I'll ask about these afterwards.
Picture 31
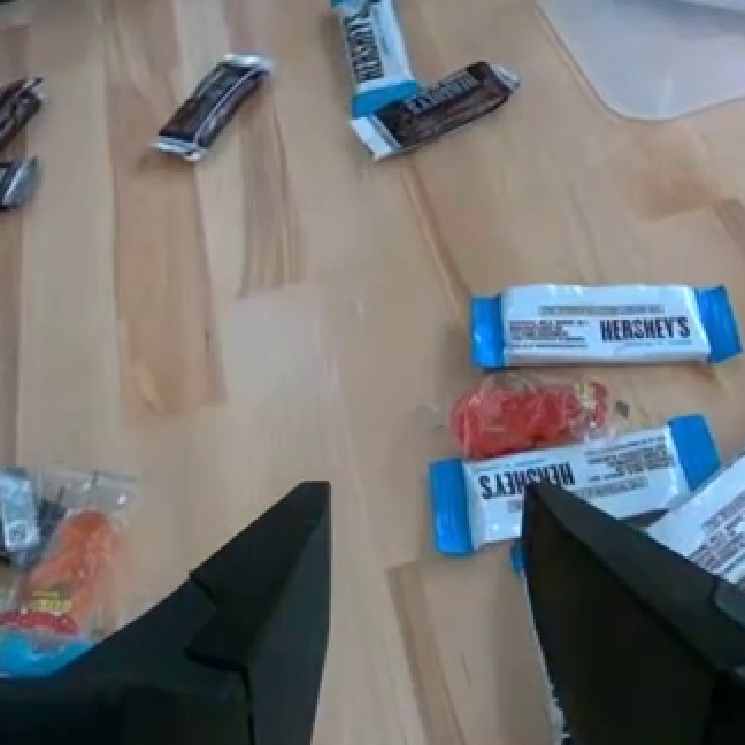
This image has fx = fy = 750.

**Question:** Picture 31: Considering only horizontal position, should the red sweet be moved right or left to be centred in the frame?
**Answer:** Left.

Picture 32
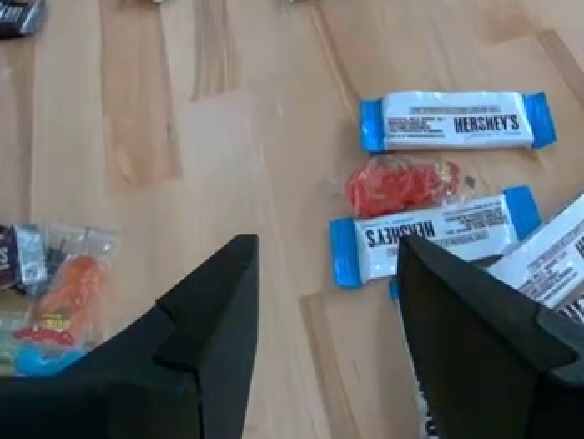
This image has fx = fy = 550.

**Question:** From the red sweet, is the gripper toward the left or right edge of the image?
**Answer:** Left.

